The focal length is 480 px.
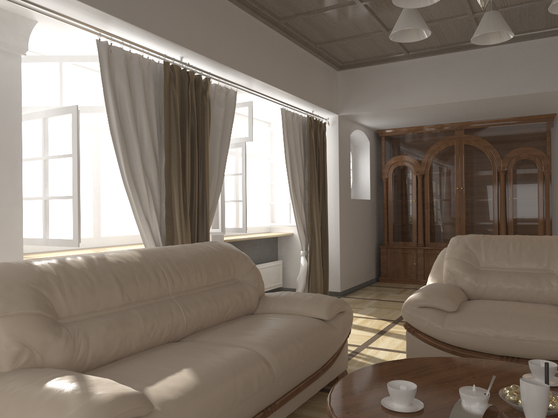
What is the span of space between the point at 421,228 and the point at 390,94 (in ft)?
7.12

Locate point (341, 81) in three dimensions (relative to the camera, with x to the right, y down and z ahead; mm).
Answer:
(786, -1610, 6090)

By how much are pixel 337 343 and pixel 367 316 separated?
2.24 meters

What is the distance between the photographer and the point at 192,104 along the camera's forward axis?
12.4 feet

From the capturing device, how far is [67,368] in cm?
186

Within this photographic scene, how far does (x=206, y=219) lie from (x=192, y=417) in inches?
89.0

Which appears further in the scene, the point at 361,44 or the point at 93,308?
the point at 361,44

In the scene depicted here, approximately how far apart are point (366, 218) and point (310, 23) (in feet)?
10.5

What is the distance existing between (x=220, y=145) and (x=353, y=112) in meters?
2.43

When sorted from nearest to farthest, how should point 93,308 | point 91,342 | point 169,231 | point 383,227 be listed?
point 91,342
point 93,308
point 169,231
point 383,227

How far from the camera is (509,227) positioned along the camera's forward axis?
646 cm

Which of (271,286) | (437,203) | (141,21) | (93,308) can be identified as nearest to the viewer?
(93,308)

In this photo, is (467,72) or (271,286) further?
(271,286)

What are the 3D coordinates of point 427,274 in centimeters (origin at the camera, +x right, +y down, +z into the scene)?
(213, 94, 694)

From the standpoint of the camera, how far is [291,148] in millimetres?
5366

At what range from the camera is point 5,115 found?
2906mm

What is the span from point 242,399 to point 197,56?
269 centimetres

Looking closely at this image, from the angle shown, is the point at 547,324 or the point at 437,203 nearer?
the point at 547,324

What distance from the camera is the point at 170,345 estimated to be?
7.57 ft

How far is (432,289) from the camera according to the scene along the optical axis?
3.22 m

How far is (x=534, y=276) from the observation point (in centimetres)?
329

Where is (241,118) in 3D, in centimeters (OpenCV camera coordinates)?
(-46, -112, 600)

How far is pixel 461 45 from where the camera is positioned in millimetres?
5273
